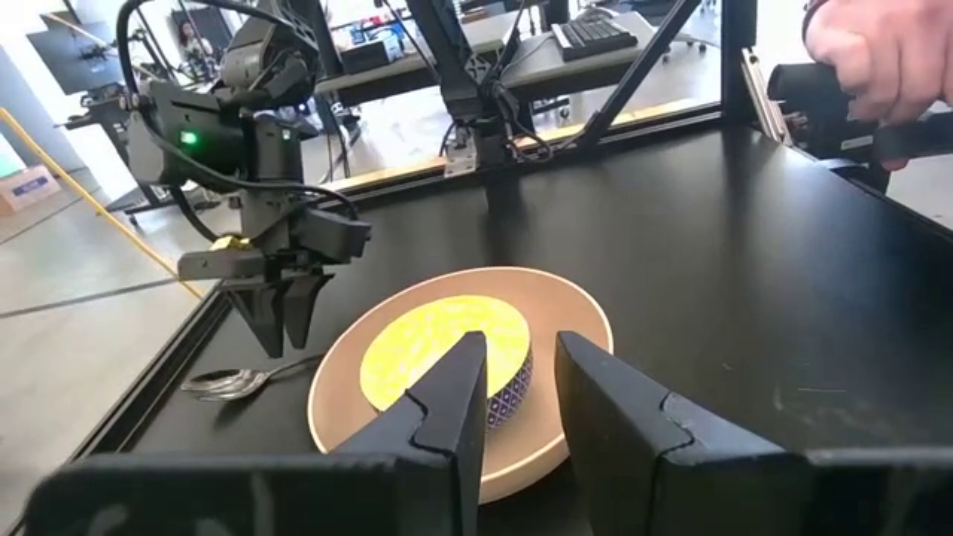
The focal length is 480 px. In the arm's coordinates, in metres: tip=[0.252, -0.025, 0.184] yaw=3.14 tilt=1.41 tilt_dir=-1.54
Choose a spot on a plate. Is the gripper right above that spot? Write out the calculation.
Plate: pixel (335, 392)
Spot straight below the gripper: below the image
Offset right in the image ≈ -0.151 m
Offset up in the image ≈ 0.174 m
Image right, in the arm's axes = (cos(yaw), sin(yaw)) = (cos(3.14), sin(3.14)) = (-1.000, 0.002)
Image up, in the arm's axes = (-sin(yaw), cos(yaw)) = (-0.002, -1.000)
Move = offset right × image right + offset up × image up = -0.151 × (-1.000, 0.002) + 0.174 × (-0.002, -1.000) = (0.151, -0.174) m
New position = tip + move = (0.252, -0.025) + (0.151, -0.174) = (0.403, -0.199) m
Distance to move = √(0.151² + (-0.174)²) = 0.230 m
Lined up (within 0.02 m)? 0.230 ≥ 0.02, so no
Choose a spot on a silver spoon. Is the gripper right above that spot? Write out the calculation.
Silver spoon: pixel (230, 384)
Spot straight below the gripper: below the image
Offset right in the image ≈ -0.291 m
Offset up in the image ≈ 0.250 m
Image right, in the arm's axes = (cos(yaw), sin(yaw)) = (cos(3.14), sin(3.14)) = (-1.000, 0.002)
Image up, in the arm's axes = (-sin(yaw), cos(yaw)) = (-0.002, -1.000)
Move = offset right × image right + offset up × image up = -0.291 × (-1.000, 0.002) + 0.250 × (-0.002, -1.000) = (0.290, -0.251) m
New position = tip + move = (0.252, -0.025) + (0.290, -0.251) = (0.542, -0.276) m
Distance to move = √(0.290² + (-0.251)²) = 0.384 m
Lined up (within 0.02 m)? 0.384 ≥ 0.02, so no
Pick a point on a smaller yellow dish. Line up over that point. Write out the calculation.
Smaller yellow dish: pixel (425, 332)
Spot straight below the gripper: below the image
Offset right in the image ≈ -0.081 m
Offset up in the image ≈ 0.200 m
Image right, in the arm's axes = (cos(yaw), sin(yaw)) = (cos(3.14), sin(3.14)) = (-1.000, 0.002)
Image up, in the arm's axes = (-sin(yaw), cos(yaw)) = (-0.002, -1.000)
Move = offset right × image right + offset up × image up = -0.081 × (-1.000, 0.002) + 0.200 × (-0.002, -1.000) = (0.081, -0.200) m
New position = tip + move = (0.252, -0.025) + (0.081, -0.200) = (0.333, -0.225) m
Distance to move = √(0.081² + (-0.200)²) = 0.216 m
Lined up already (within 0.02 m)? 0.216 ≥ 0.02, so no
